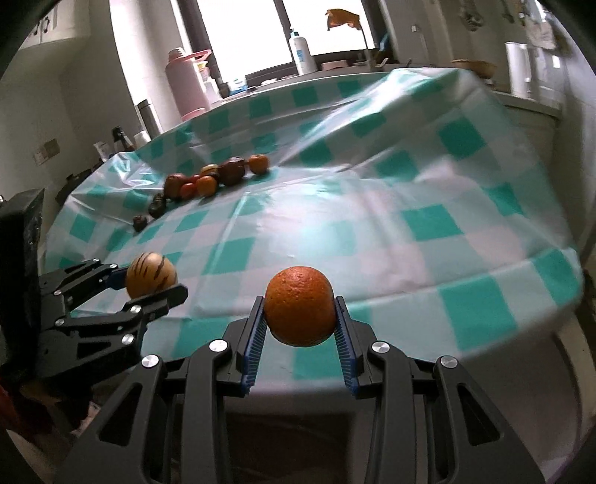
Estimate the real-world distance between the teal-and-white checked plastic cloth near <372, 208> and the pink flask near <187, 82>. Roughly is fine. -> 82 centimetres
Estimate the real-world distance between the point at <458, 249> and the point at <119, 340>. Roughly is fine. -> 27 centimetres
Estimate the real-world distance between the point at <478, 321> and the point at <228, 180>. Roughly is fine. -> 45 centimetres
